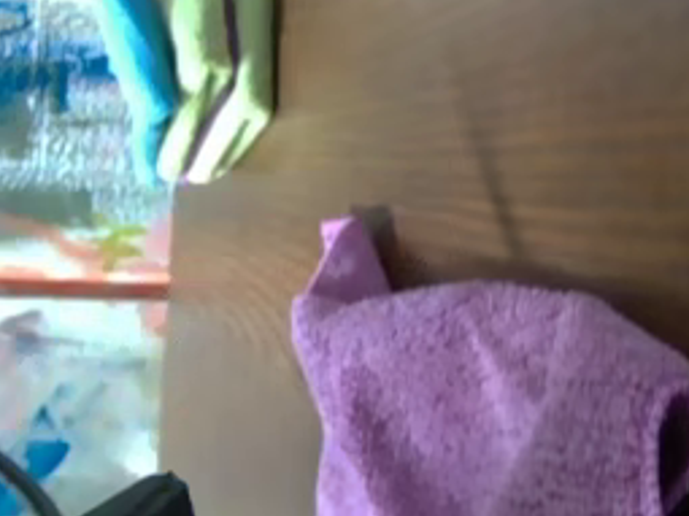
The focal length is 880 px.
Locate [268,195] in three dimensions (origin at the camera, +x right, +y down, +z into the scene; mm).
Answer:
(-43, -39, 563)

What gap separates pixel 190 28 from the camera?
55.6 cm

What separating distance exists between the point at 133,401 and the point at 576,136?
115.7 centimetres

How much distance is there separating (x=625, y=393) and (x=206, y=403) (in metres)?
0.61

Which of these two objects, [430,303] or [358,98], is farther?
[358,98]

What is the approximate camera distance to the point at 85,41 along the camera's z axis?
1.24 meters

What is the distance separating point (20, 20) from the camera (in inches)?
48.23

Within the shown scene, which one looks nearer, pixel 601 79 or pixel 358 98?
pixel 601 79

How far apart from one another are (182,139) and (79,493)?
0.82 meters

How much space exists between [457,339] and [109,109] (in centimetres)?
109.8

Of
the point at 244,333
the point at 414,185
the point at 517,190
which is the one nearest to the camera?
the point at 517,190

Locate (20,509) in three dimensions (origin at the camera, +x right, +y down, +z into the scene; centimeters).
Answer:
(-41.2, 32.9, 127.4)

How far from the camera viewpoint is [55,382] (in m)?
1.27

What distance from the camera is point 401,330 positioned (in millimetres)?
258

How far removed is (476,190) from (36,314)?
108.4 centimetres

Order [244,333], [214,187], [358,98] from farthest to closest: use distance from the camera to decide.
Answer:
1. [214,187]
2. [244,333]
3. [358,98]

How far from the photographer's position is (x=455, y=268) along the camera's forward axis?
28.6cm

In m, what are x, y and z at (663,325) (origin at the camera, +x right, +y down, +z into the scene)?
(0.068, 0.015, 0.180)

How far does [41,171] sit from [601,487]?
3.872 feet

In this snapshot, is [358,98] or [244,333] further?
[244,333]

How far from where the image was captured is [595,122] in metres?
0.21

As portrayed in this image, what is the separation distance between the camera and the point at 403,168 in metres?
0.34

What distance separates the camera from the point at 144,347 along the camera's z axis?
1297 mm
